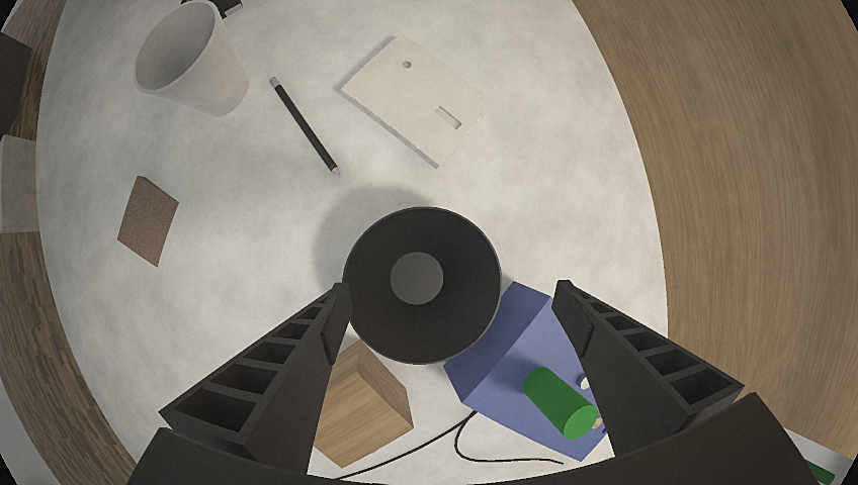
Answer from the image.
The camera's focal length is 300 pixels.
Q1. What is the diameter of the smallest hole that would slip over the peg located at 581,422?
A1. 1.1 inches

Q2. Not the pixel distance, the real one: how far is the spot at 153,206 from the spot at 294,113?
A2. 6.8 inches

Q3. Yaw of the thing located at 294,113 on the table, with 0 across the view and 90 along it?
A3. 54 degrees

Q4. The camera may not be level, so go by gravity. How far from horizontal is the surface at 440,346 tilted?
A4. 54 degrees

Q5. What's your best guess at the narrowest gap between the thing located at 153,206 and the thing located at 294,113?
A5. 5.5 inches

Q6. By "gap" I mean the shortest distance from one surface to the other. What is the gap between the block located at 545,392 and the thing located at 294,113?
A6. 7.0 inches

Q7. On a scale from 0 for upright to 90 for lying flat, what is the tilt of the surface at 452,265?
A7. 39 degrees

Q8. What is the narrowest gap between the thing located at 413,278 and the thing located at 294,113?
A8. 2.5 inches

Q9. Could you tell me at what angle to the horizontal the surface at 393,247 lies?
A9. 52 degrees

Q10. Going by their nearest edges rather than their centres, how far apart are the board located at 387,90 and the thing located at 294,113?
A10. 1.5 inches

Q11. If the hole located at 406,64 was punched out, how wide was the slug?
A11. 0.3 inches

